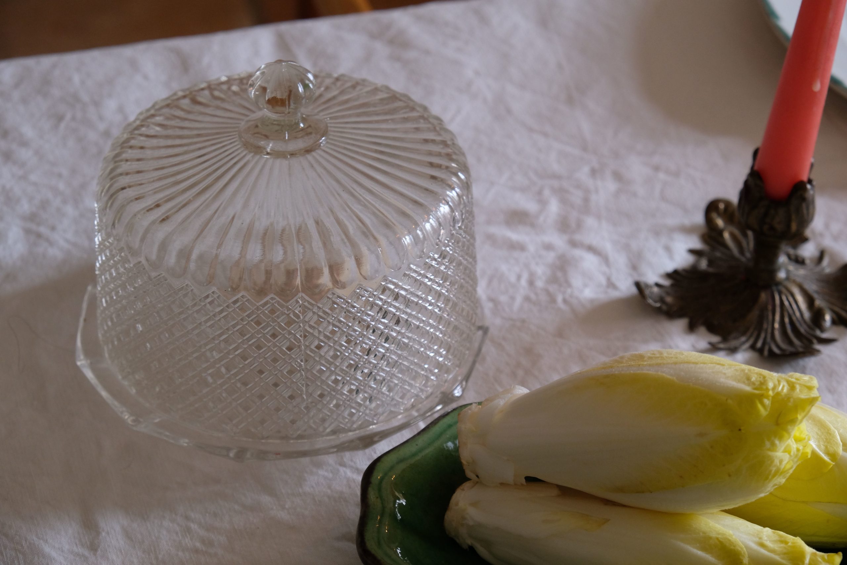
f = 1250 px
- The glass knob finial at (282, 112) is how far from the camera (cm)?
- About 60.8 cm.
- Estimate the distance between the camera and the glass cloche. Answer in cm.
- Approximately 56.7 cm.
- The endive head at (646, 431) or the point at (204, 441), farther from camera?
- The point at (204, 441), I'd say.
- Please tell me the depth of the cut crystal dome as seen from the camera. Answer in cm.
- I'd estimate 59.1 cm.
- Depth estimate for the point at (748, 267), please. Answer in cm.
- The depth is 68.9 cm.
